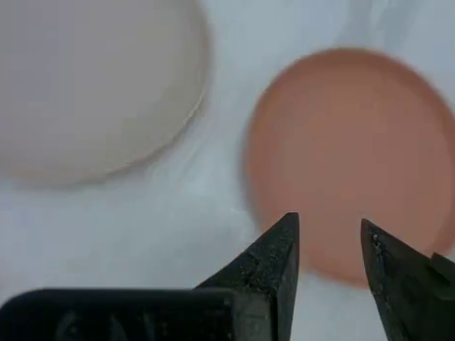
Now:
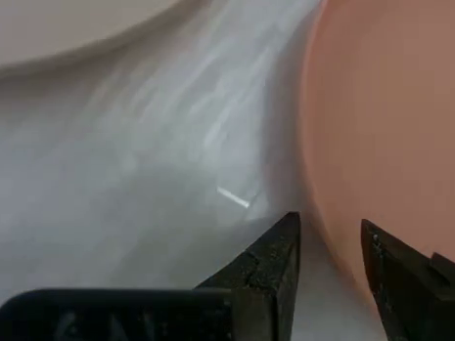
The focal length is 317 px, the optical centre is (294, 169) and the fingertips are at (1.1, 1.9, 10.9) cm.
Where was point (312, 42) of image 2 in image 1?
[253, 126]
